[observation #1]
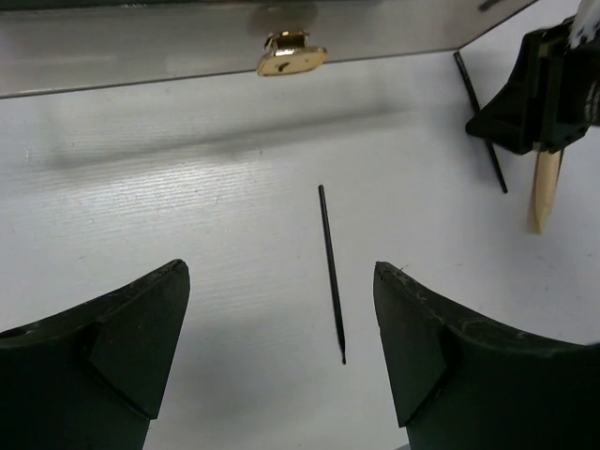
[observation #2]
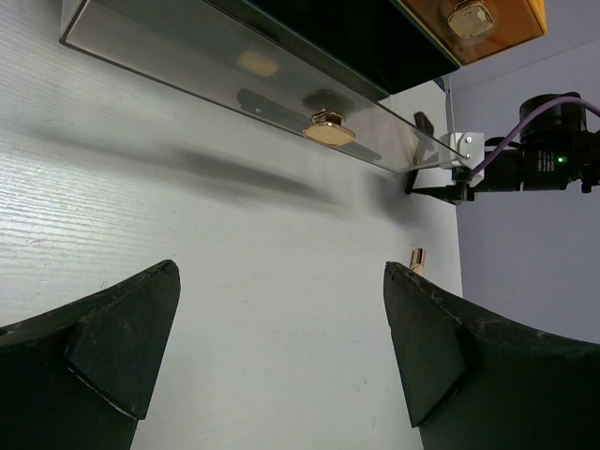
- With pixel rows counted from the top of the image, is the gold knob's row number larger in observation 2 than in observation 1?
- yes
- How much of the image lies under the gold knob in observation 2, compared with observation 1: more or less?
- less
